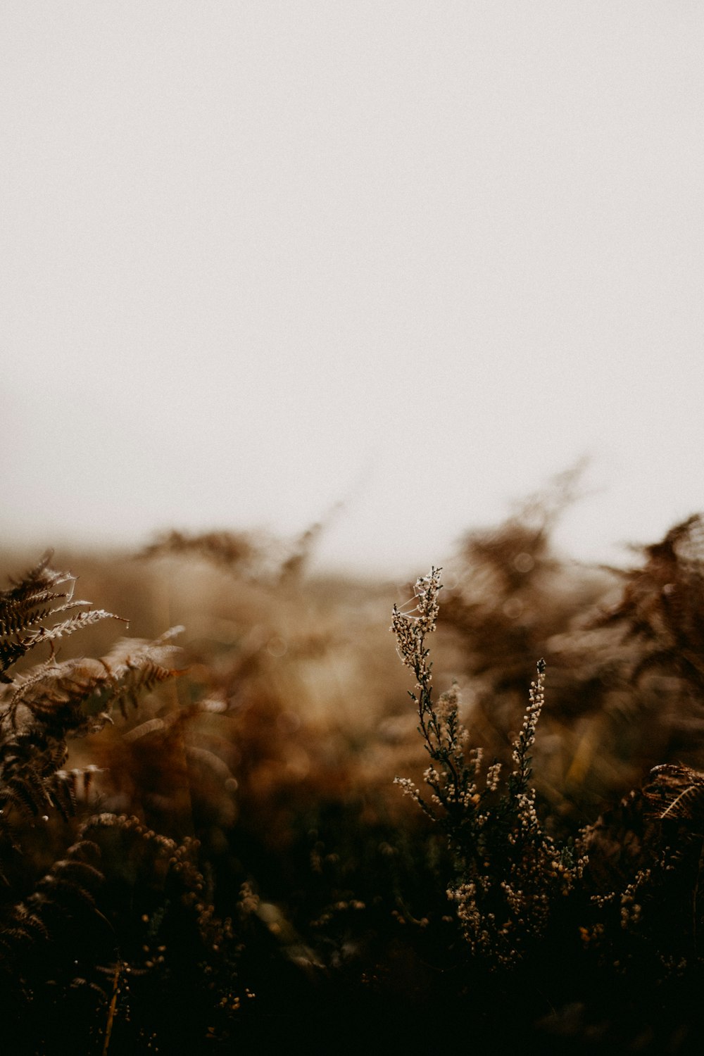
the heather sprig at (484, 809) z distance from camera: 18.1 in
